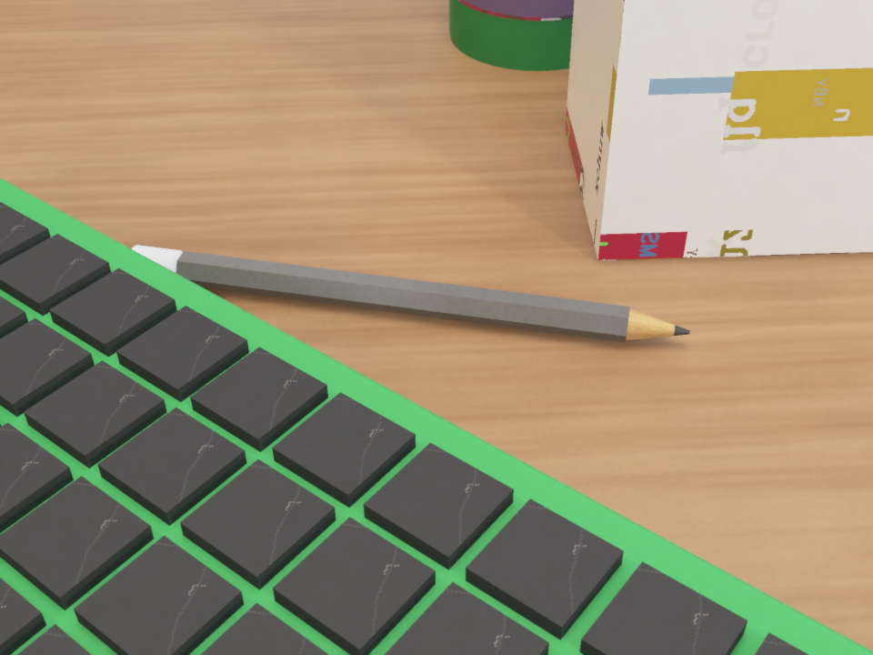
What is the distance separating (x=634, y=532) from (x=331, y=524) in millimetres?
45

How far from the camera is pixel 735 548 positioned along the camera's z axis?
0.174 metres

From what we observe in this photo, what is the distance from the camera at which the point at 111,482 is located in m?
0.167

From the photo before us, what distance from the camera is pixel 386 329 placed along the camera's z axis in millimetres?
218

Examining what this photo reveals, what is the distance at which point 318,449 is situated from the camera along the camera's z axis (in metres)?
0.169

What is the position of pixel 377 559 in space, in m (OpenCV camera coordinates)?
(-0.008, 0.033, 0.152)

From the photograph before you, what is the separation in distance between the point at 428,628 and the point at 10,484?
0.069 metres

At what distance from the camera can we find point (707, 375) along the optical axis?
206 millimetres

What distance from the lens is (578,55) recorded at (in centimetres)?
25.1

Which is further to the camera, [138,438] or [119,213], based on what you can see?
[119,213]

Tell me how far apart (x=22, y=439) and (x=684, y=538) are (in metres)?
0.108

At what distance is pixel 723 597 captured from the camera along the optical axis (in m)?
0.150

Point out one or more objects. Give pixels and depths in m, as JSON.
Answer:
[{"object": "pencil", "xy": [414, 297], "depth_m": 0.216}]

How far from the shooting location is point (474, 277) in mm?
231

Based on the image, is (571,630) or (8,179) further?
(8,179)

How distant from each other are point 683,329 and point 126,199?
0.133m

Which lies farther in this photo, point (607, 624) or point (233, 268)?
point (233, 268)

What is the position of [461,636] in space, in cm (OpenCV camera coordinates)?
(0.3, 4.1, 14.2)
